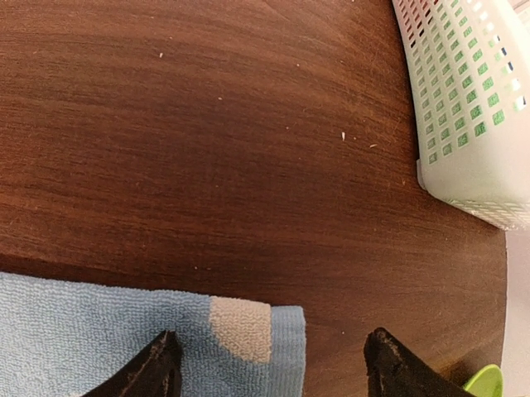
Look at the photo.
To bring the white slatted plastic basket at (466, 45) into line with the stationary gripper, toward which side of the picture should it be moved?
Left.

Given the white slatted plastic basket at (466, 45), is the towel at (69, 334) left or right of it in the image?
Left.

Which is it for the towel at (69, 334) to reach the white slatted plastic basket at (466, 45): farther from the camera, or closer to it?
Farther.

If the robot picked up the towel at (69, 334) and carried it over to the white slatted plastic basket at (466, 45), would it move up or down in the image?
Up.

